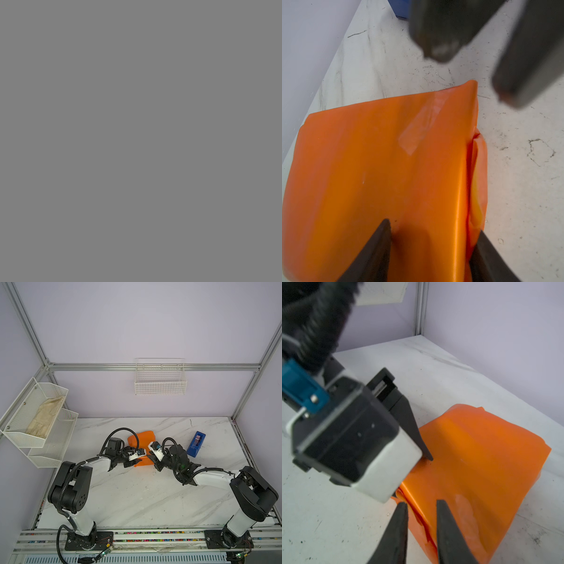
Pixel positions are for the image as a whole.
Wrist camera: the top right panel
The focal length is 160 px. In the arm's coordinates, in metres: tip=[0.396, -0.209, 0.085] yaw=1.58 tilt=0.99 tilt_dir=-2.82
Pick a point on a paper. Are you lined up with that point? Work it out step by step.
Paper: at (379, 171)
Going straight down, the gripper lands at: (430, 229)
Gap right in the picture ~ -0.036 m
Gap up in the picture ~ 0.034 m
Picture right, in the arm's axes = (cos(yaw), sin(yaw)) = (cos(1.58), sin(1.58)) = (-0.009, 1.000)
Picture up, in the arm's axes = (-sin(yaw), cos(yaw)) = (-1.000, -0.009)
Move = gap right * picture right + gap up * picture up = -0.036 * (-0.009, 1.000) + 0.034 * (-1.000, -0.009) = (-0.034, -0.036) m
New position = tip + move = (0.396, -0.209) + (-0.034, -0.036) = (0.362, -0.245) m
Length of the move = sqrt((-0.034)**2 + (-0.036)**2) = 0.050 m
Lined up (within 0.02 m)? 0.050 >= 0.02, so no
